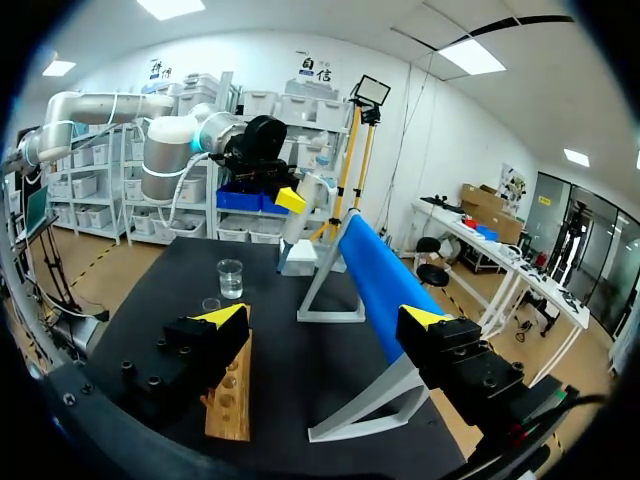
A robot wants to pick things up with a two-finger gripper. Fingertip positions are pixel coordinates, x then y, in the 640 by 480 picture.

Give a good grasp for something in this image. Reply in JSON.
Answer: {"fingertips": [[214, 276], [246, 275]]}

